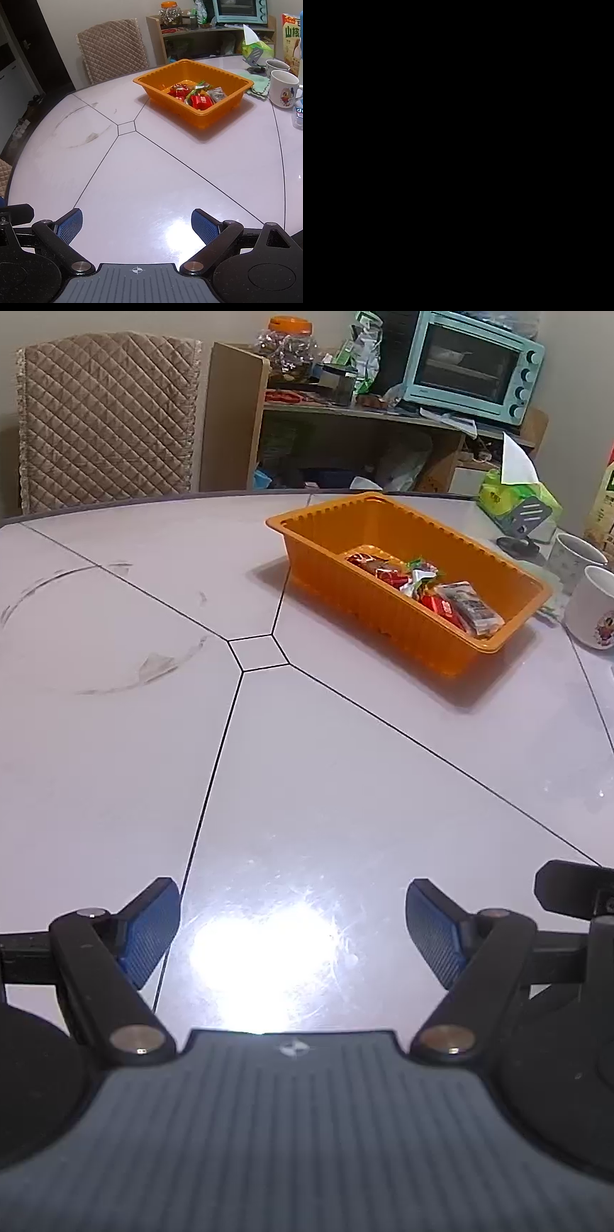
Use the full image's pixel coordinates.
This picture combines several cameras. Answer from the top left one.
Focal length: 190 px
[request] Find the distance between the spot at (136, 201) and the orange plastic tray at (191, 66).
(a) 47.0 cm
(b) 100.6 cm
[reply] (a)
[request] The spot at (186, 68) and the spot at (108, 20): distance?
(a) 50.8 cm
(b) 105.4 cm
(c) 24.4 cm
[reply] (b)
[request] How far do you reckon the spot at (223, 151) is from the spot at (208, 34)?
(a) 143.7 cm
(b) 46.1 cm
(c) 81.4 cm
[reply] (a)
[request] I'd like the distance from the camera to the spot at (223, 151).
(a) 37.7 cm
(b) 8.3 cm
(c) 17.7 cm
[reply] (a)
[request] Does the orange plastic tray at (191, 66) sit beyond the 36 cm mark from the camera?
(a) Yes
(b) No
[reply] (a)
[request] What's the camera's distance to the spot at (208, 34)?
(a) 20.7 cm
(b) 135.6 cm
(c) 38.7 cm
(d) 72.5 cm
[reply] (b)
